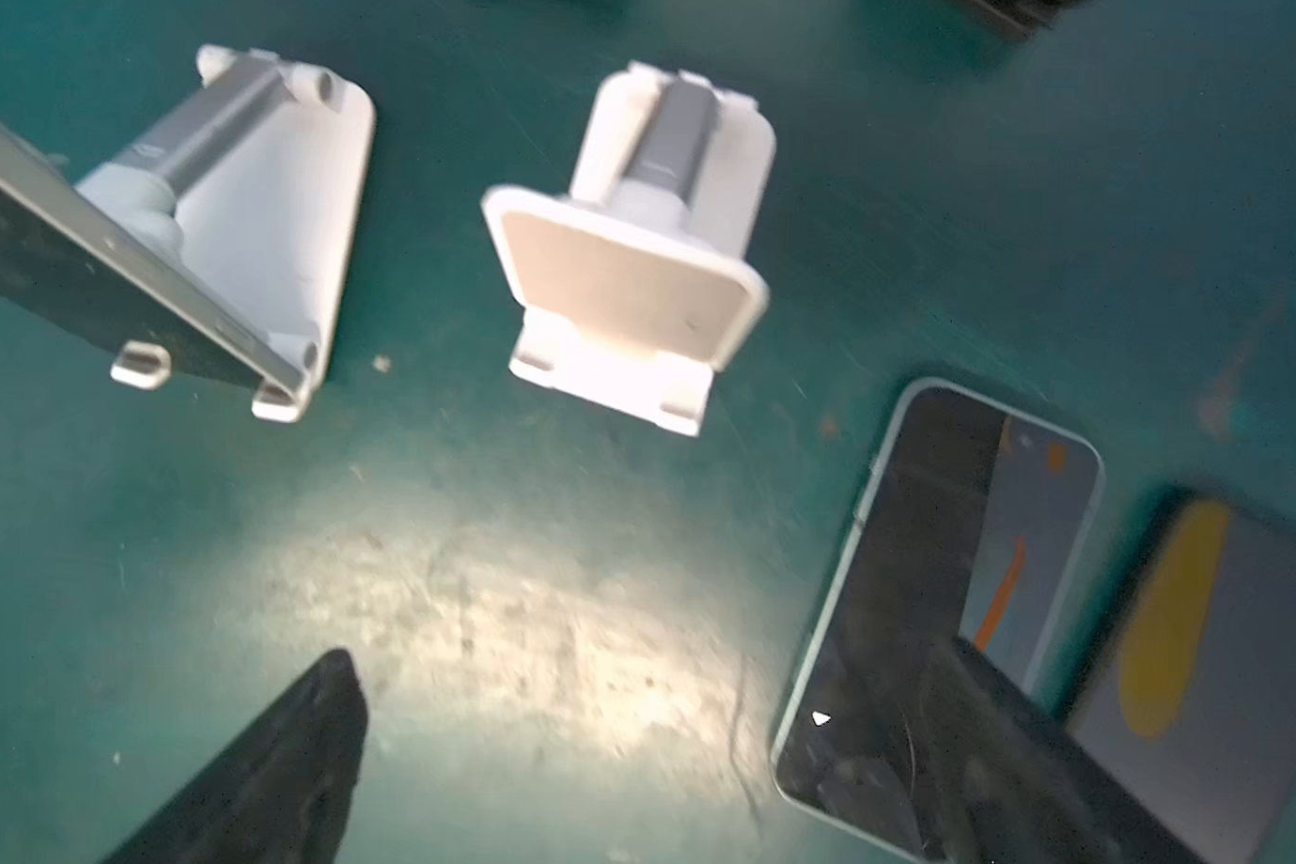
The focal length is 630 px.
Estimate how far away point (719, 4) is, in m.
0.235
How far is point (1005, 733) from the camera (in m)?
0.081
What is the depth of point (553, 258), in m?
0.152
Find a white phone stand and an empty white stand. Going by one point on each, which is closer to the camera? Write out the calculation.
White phone stand: at (271, 220), depth ≈ 23.3 cm
Empty white stand: at (633, 259), depth ≈ 14.1 cm
Comparison: 14.1 < 23.3
Closer to the camera: empty white stand
